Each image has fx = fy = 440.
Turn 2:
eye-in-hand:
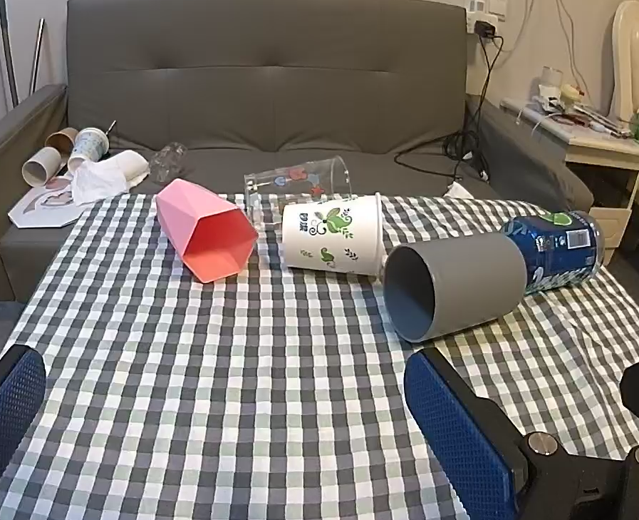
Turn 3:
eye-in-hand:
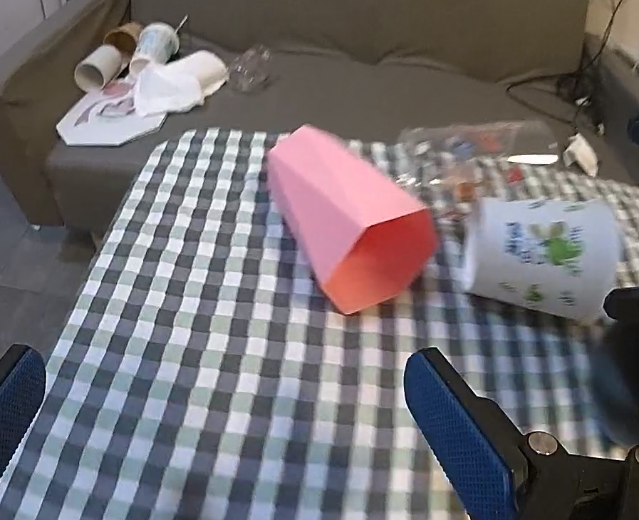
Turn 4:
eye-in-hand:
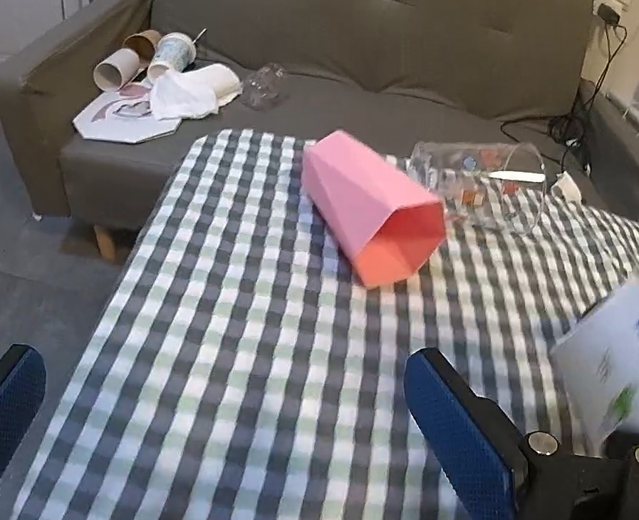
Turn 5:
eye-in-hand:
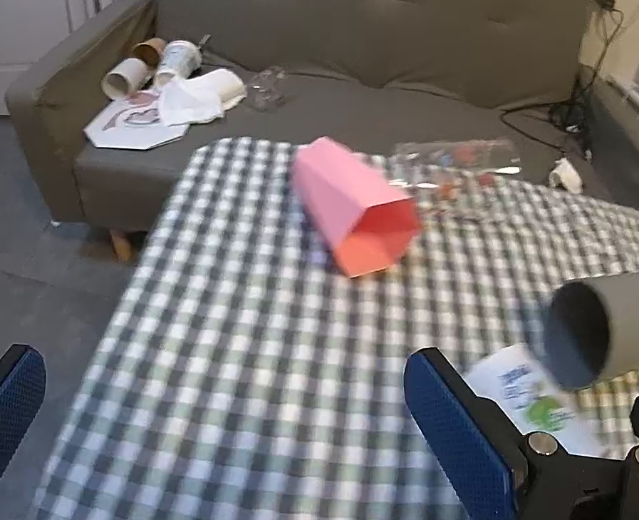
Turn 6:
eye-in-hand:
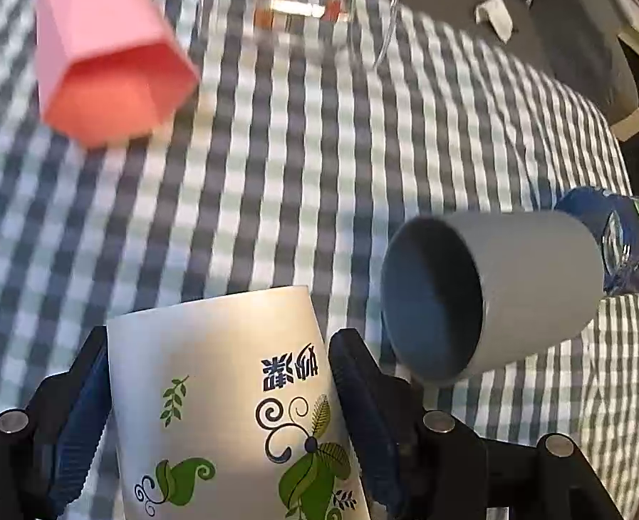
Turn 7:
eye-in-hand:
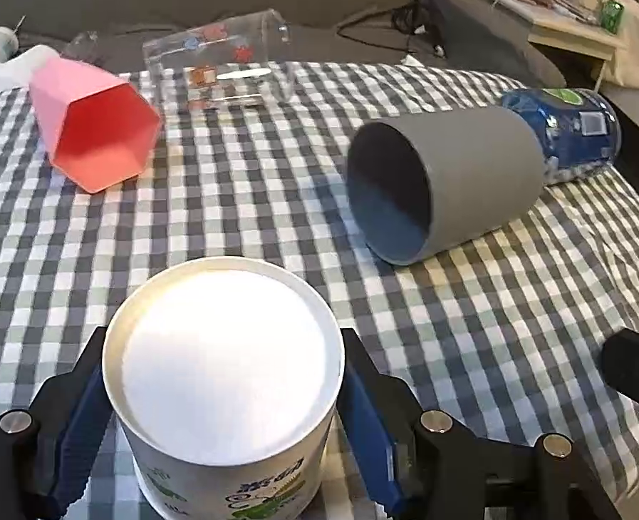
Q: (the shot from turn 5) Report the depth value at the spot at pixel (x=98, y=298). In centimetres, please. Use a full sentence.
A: The estimated depth of the spot at pixel (x=98, y=298) from the camera is 85.9 centimetres.
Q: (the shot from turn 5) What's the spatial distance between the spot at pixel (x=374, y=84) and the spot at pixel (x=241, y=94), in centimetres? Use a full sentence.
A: Between the spot at pixel (x=374, y=84) and the spot at pixel (x=241, y=94), the distance is 37.5 centimetres.
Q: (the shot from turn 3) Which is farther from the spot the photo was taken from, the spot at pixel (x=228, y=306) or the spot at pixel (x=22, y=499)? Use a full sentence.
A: From the camera's viewpoint, the farther of the spot at pixel (x=228, y=306) and the spot at pixel (x=22, y=499) is the spot at pixel (x=228, y=306).
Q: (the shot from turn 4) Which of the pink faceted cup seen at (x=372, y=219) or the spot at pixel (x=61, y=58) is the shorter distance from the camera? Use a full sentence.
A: Of the pink faceted cup seen at (x=372, y=219) and the spot at pixel (x=61, y=58), nearest the camera position is the pink faceted cup seen at (x=372, y=219).
